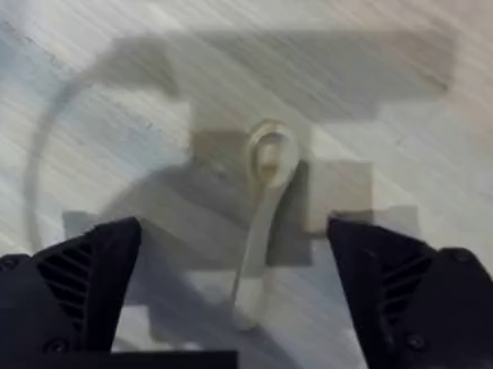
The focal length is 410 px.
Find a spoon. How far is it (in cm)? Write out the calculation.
Pixel: (262, 222)
Endpoints: (233, 315), (279, 123)
Size in pixels = sqrt((279 - 233)^2 + (315 - 123)^2) = 197 px
Physical size ≈ 10.6 cm
Distance from the camera = focal length * physical size / size in pixels = 410 * 10.6 / 197 = 22.1 cm
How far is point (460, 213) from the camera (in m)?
0.21
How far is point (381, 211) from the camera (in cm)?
21.0
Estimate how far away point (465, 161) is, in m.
0.20
